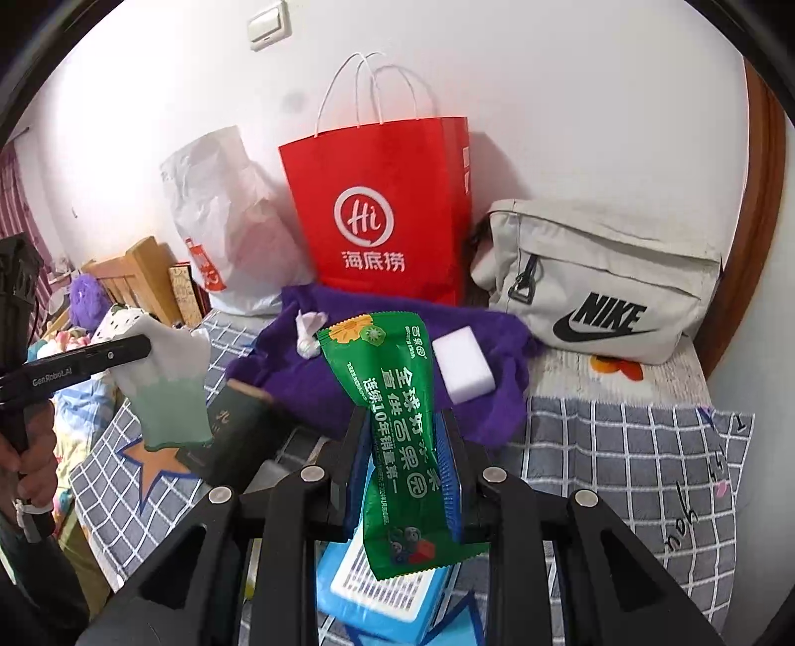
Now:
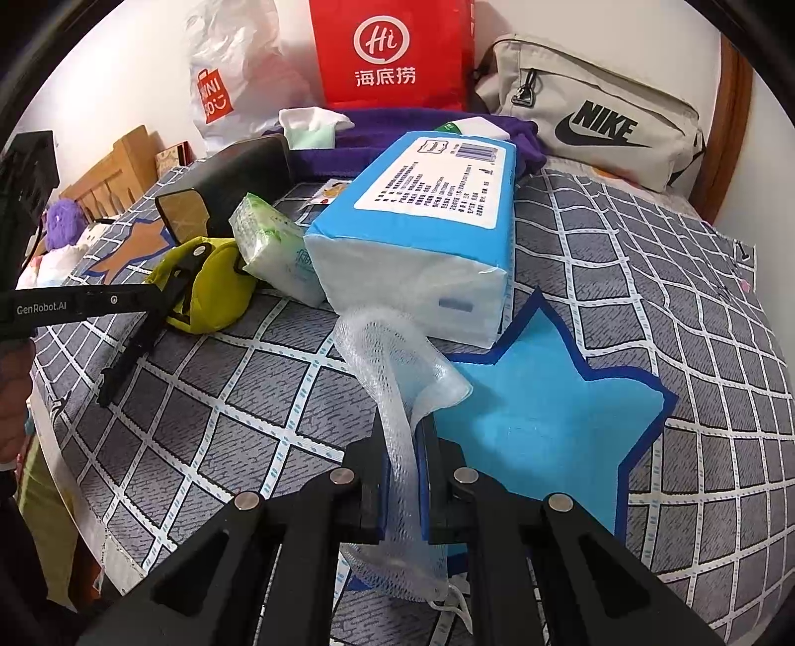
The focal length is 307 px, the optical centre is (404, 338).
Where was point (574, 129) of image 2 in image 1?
[573, 328]
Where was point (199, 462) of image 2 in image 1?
out of view
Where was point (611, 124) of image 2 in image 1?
[617, 316]
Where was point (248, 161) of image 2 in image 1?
[245, 441]
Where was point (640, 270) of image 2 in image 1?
hidden
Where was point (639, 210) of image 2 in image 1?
[624, 433]
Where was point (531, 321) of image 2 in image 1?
[456, 619]
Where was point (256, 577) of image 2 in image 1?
on the gripper
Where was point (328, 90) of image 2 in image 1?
[319, 264]
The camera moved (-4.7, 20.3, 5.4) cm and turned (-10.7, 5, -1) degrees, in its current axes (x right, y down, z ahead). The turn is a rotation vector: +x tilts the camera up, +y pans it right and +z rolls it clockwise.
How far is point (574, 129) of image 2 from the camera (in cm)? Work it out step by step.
In image 1: (573, 328)
Lens distortion: too large to triangulate
Estimated depth ≈ 28.9 cm
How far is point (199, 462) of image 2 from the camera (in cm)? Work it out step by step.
In image 1: out of view, so can't triangulate
Estimated depth ≈ 11.5 cm
